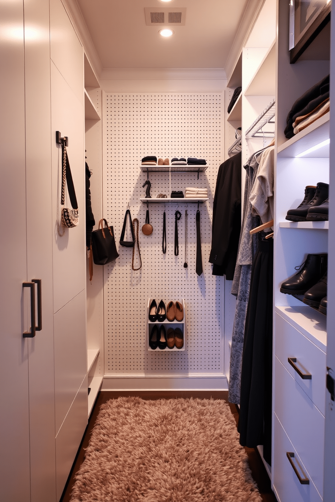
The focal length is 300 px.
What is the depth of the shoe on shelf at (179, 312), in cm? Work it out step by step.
Edge pixels: (178, 301), (178, 321)
Real span ≈ 18.5 cm
Span in pixels = 321 − 301 = 20 px
Distance = focal length × real span / span in pixels = 300 × 18.5 / 20 = 277.5 cm
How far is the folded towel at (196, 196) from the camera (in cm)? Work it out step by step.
Edge pixels: (184, 195), (207, 196)
Real span ≈ 20.4 cm
Span in pixels = √((207 − 184)² + (196 − 195)²) = 23 px
Distance = focal length × real span / span in pixels = 300 × 20.4 / 23 = 266.1 cm
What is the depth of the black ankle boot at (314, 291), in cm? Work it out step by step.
Edge pixels: (326, 272), (305, 303)
Real span ≈ 14.7 cm
Span in pixels = √((326 − 305)² + (303 − 272)²) = 37 px
Distance = focal length × real span / span in pixels = 300 × 14.7 / 37 = 119.2 cm
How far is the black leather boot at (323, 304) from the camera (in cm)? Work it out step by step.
Edge pixels: (326, 296), (325, 314)
Real span ≈ 6.6 cm
Span in pixels = √((326 − 325)² + (314 − 296)²) = 18 px
Distance = focal length × real span / span in pixels = 300 × 6.6 / 18 = 110.0 cm
